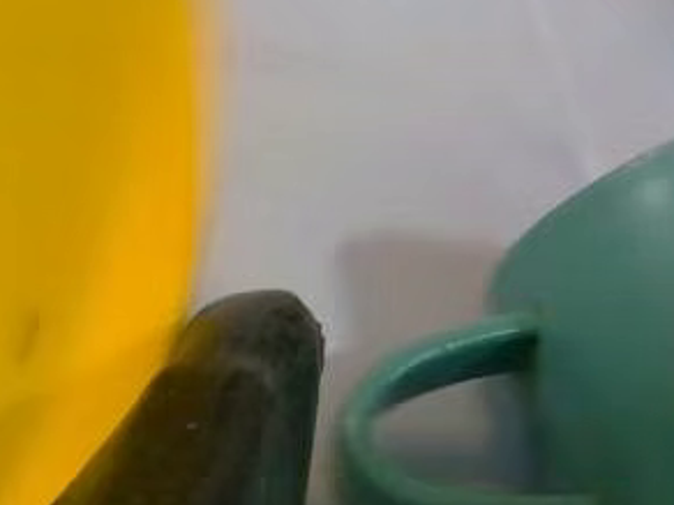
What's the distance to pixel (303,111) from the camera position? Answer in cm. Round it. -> It's about 16 cm away.
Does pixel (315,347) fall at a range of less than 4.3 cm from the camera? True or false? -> false
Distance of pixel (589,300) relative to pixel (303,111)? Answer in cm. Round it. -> It's about 7 cm.
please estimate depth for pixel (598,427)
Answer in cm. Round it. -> 11 cm, roughly.
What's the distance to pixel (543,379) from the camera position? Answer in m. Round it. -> Roughly 0.13 m from the viewpoint.
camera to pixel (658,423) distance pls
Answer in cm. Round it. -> Pixel (658,423) sits about 11 cm away.
